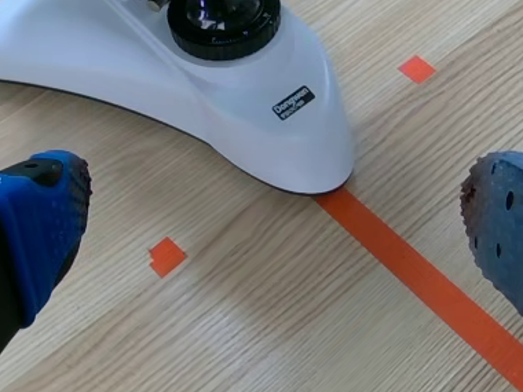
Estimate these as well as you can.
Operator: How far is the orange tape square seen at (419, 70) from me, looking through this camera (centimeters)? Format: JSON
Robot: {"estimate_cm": 37.5}
